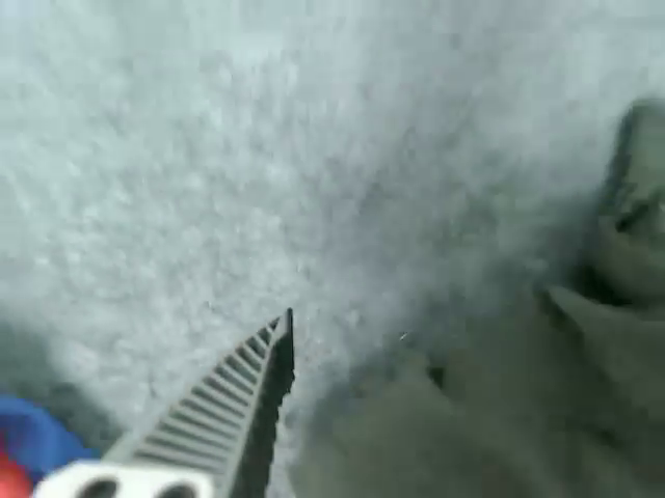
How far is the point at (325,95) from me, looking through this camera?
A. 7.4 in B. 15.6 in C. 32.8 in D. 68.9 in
A
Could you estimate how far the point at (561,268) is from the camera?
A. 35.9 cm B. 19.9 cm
B
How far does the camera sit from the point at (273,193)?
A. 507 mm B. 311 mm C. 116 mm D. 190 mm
D
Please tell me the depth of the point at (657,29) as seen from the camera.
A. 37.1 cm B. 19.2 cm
B
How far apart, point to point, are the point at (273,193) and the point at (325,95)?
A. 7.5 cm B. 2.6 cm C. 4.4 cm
C
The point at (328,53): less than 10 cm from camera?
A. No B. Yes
A
